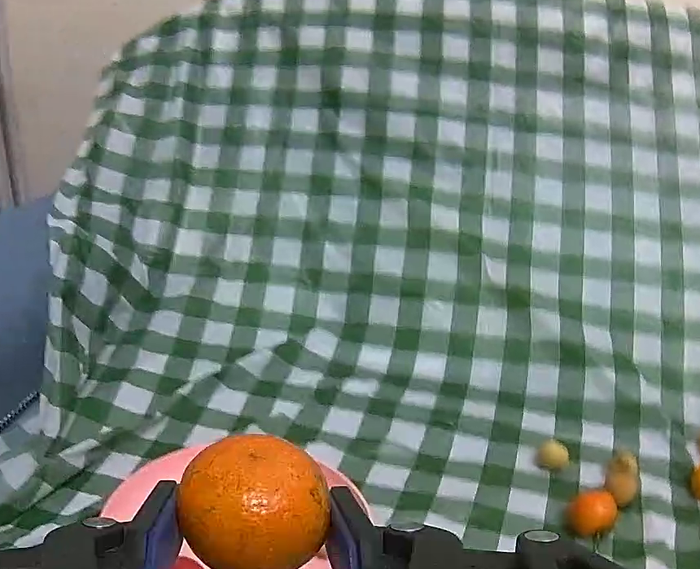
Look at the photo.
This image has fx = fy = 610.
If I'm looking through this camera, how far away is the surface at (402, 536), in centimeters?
9.7 cm or so.
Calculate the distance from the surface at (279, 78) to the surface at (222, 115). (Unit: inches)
Close to 3.5 in.
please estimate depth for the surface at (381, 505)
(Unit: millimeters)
Maybe 472 mm.
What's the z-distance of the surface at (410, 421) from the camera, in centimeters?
Estimated at 57.3 cm.
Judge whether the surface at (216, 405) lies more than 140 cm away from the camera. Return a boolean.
False
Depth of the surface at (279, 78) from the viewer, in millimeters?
Estimated at 772 mm.
